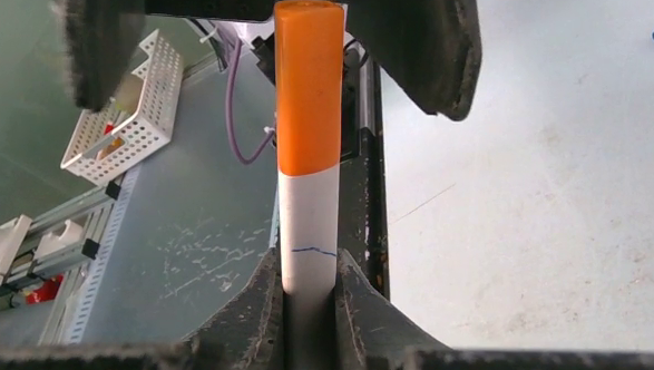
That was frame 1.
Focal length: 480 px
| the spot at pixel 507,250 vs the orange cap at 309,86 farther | spot at pixel 507,250 |
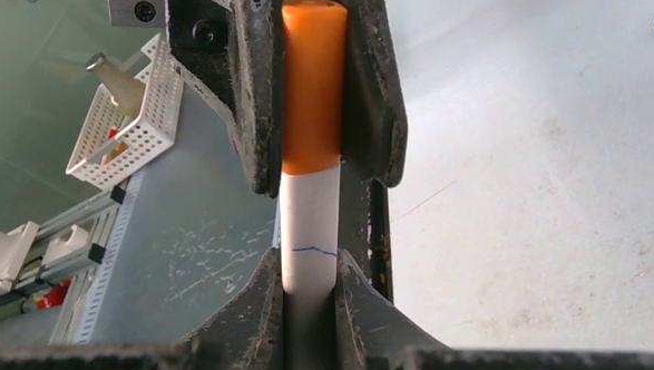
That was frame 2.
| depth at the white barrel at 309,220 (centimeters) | 9.7 |
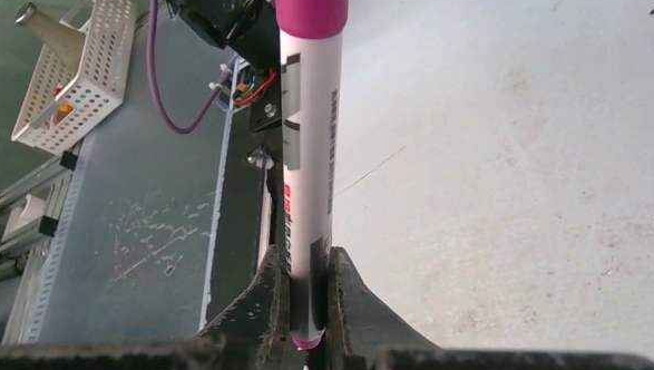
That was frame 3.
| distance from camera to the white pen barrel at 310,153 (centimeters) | 9.3 |
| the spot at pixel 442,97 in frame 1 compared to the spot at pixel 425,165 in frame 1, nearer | spot at pixel 442,97 in frame 1 |
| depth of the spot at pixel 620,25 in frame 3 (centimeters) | 32.4 |
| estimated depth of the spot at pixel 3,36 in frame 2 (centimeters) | 128.6 |
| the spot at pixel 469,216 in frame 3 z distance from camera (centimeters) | 33.1 |
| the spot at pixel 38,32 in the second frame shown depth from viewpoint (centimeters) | 130.2 |
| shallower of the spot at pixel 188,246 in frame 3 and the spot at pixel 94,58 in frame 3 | spot at pixel 188,246 in frame 3 |
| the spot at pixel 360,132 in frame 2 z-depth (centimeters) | 8.1 |
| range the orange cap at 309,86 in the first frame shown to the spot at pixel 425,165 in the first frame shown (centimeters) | 43.2 |
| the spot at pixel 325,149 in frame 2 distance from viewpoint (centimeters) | 8.8 |
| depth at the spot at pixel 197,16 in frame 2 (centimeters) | 13.1 |
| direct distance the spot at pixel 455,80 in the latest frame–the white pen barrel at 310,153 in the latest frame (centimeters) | 32.2 |
